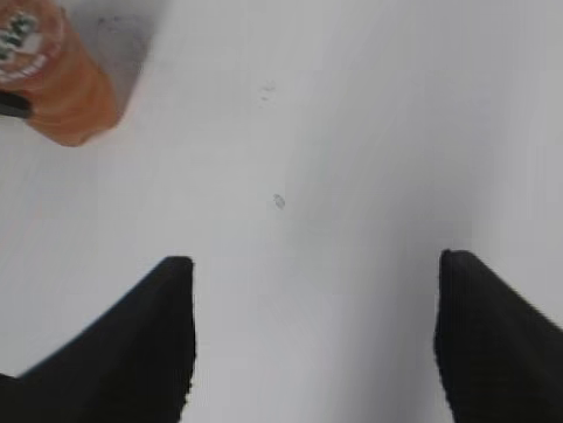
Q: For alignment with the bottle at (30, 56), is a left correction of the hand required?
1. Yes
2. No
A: 1. Yes
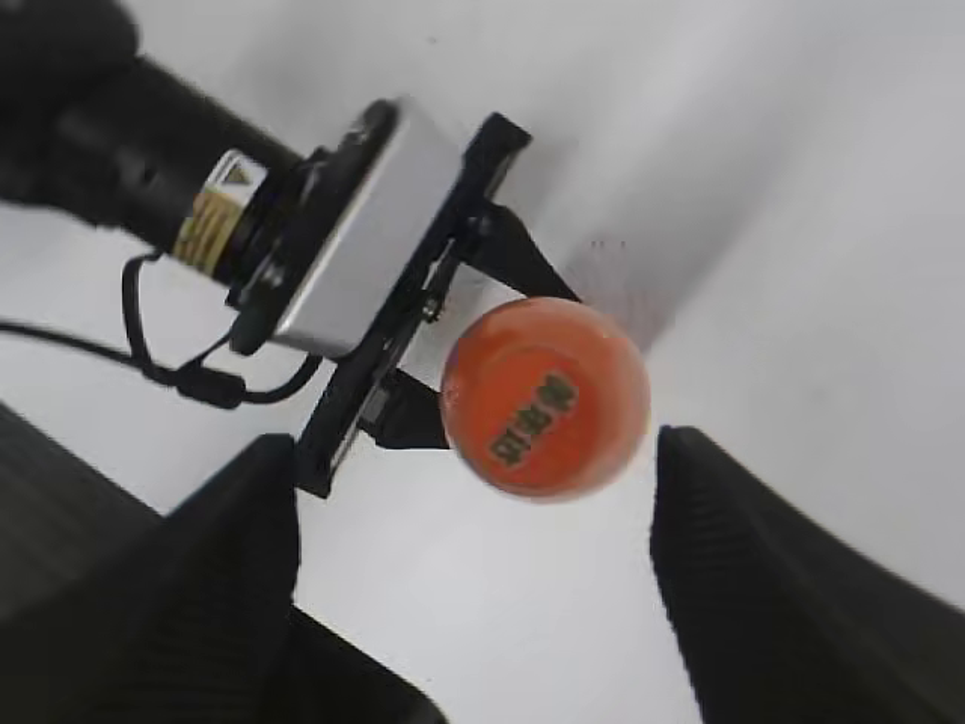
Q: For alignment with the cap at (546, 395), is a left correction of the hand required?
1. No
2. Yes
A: 1. No
